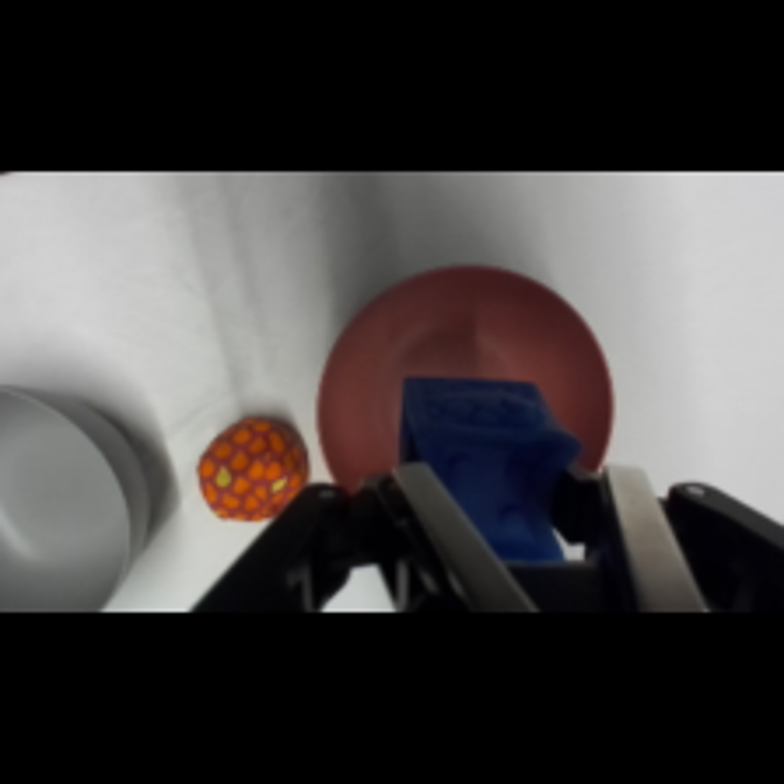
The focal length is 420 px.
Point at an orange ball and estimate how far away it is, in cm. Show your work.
Location: (253, 467)
Edges: (201, 469), (306, 469)
Span in the image = 306 − 201 = 105 px
Actual span ≈ 6.5 cm
Depth = focal length × actual span ÷ span in the image = 420 × 6.5 ÷ 105 = 26.0 cm
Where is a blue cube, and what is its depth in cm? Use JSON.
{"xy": [484, 467], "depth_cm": 13.3}
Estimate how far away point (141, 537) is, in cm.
28.2
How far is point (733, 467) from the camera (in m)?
0.315
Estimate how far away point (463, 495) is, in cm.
13.0
